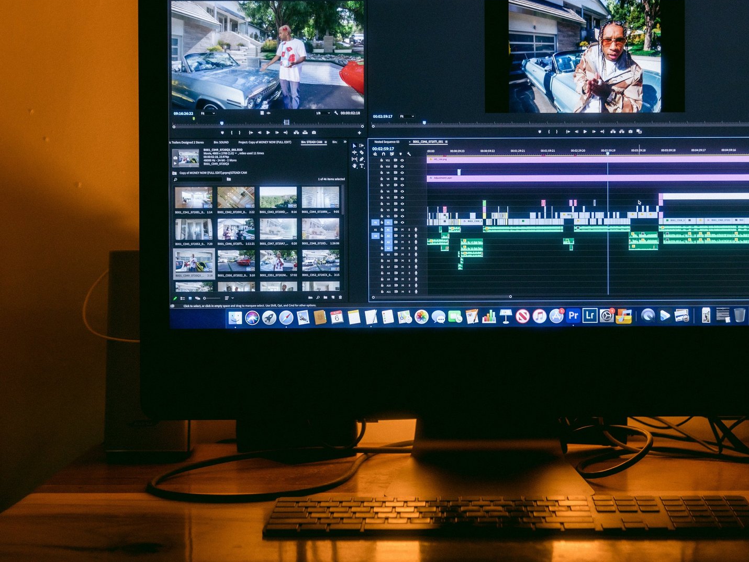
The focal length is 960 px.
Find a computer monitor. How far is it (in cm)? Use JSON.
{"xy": [485, 177], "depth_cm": 90.8}
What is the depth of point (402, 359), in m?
0.895
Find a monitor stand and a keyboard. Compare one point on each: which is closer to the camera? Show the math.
Monitor stand: pixel (488, 460), depth ≈ 93.1 cm
Keyboard: pixel (515, 517), depth ≈ 79.0 cm
Comparison: 79.0 < 93.1
Closer: keyboard
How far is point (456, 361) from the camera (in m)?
0.896
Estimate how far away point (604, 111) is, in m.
0.906
